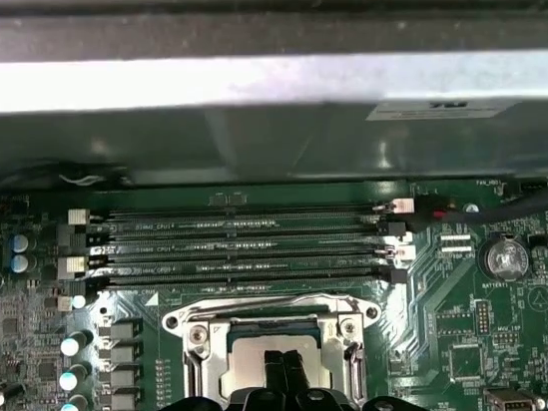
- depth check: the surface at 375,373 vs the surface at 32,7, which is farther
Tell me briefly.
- It would be the surface at 375,373.
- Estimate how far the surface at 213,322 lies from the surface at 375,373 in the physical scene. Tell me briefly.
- Approximately 8.1 centimeters.
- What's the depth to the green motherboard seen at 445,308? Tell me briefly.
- Roughly 19.2 centimeters.
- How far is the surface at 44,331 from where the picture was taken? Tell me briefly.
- Somewhere near 18.0 centimeters.
